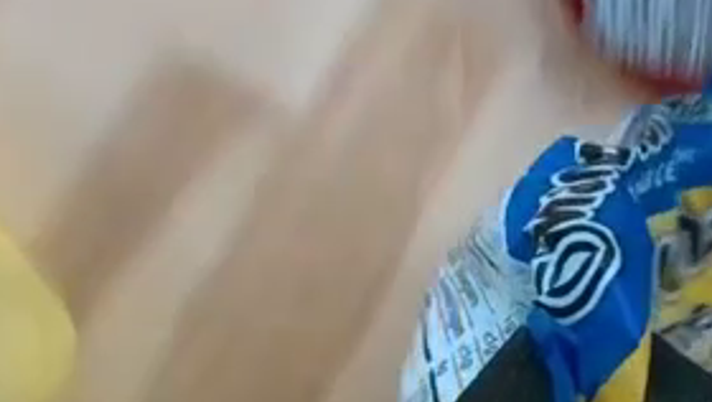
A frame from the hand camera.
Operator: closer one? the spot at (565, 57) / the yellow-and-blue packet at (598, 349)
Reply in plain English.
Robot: It's the yellow-and-blue packet at (598, 349).
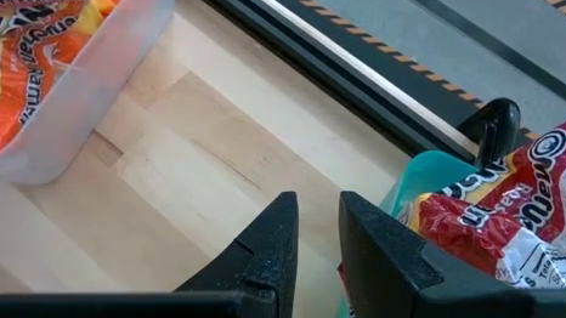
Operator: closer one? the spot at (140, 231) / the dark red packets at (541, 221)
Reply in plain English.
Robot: It's the dark red packets at (541, 221).
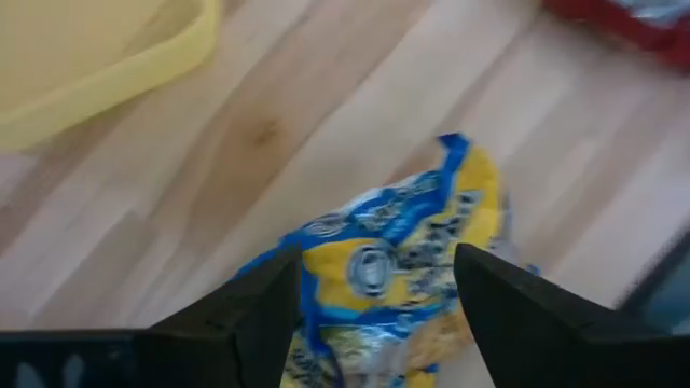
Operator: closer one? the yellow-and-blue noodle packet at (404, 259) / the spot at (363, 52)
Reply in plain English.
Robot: It's the yellow-and-blue noodle packet at (404, 259).
